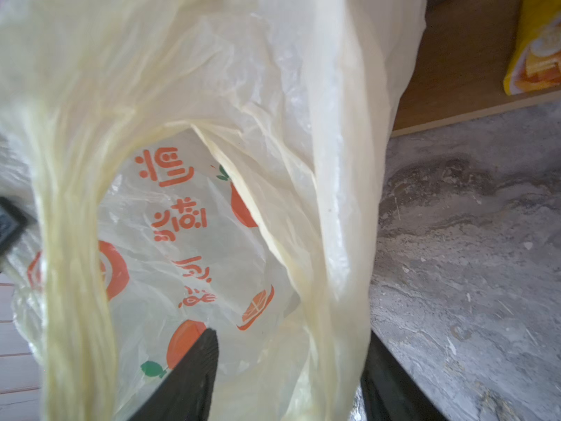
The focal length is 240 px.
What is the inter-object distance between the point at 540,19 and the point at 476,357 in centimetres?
25.8

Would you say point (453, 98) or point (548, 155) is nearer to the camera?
point (548, 155)

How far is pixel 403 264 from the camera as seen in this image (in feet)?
0.806

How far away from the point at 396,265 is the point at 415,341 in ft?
0.221

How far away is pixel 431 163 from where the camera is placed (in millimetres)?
251

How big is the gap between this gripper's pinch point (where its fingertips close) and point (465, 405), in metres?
0.199

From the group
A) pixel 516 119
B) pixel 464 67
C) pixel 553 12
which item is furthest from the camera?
pixel 464 67

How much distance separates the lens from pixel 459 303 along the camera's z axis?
0.205 metres

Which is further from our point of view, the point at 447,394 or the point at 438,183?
the point at 438,183

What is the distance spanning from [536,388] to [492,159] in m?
0.170

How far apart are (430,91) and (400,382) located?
282 millimetres

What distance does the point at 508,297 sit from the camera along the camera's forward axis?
0.605 feet

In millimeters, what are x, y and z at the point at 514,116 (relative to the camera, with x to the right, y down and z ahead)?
(215, -81, 209)

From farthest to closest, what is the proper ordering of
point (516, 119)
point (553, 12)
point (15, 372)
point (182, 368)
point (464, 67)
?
point (15, 372) → point (464, 67) → point (516, 119) → point (553, 12) → point (182, 368)

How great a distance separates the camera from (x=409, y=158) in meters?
0.270

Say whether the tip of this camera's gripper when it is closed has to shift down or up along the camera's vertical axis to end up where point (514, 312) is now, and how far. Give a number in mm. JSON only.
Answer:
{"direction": "down", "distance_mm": 25}

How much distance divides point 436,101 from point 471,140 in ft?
0.171

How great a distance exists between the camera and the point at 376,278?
26.3cm

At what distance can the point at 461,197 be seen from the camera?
8.79 inches

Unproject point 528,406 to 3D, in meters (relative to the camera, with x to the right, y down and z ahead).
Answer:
(0.176, 0.130, 0.165)

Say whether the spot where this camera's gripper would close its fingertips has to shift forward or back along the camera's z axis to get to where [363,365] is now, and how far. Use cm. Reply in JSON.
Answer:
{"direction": "back", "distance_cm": 1.8}

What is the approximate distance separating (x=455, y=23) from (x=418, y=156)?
13.7cm

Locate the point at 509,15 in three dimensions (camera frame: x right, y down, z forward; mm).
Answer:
(214, -170, 212)

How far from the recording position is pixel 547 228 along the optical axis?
17.8cm

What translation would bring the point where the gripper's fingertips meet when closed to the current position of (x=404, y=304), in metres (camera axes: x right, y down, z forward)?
(0.124, 0.040, 0.141)

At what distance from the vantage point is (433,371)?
0.678 feet

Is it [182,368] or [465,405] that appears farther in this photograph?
[465,405]
